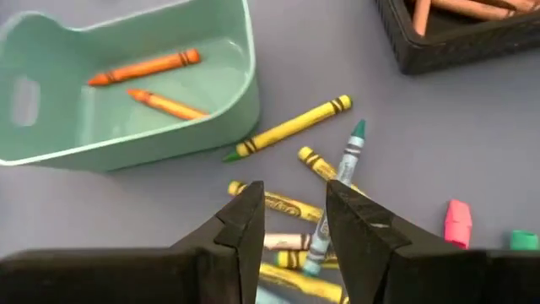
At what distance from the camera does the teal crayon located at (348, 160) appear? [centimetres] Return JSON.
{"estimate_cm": 15.5}

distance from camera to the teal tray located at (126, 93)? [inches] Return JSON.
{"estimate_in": 8.2}

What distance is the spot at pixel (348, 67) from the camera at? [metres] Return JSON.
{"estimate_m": 0.187}

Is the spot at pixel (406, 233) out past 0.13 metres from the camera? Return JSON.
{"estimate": false}

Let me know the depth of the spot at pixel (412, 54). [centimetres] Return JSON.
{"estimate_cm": 14.6}

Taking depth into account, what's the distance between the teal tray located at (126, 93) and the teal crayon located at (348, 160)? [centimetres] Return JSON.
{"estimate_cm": 16.9}

